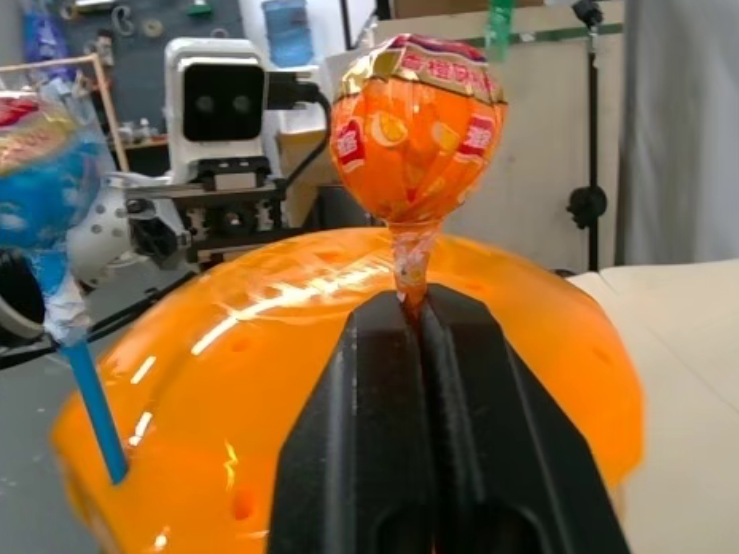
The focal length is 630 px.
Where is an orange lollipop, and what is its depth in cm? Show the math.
Pixel: (418, 115)
Endpoints: (331, 126), (468, 194)
Apparent size = sqrt((468 - 331)^2 + (194 - 126)^2) = 153 px
True size ≈ 2.3 cm
Depth = focal length * true size / apparent size = 630 * 2.3 / 153 = 9.5 cm
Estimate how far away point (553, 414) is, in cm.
6.8
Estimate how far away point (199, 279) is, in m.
0.182
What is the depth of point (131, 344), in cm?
15.9
